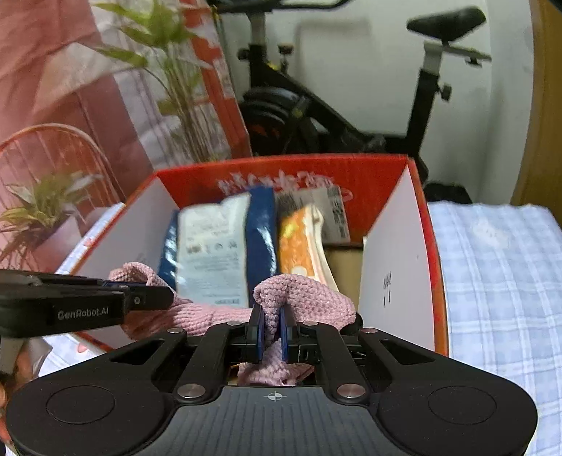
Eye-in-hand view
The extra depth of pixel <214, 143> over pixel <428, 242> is 69 centimetres.
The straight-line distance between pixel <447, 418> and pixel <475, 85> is 113 centimetres.
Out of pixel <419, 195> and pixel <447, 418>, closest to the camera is pixel <447, 418>.
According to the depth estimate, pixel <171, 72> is 64 centimetres from the camera.
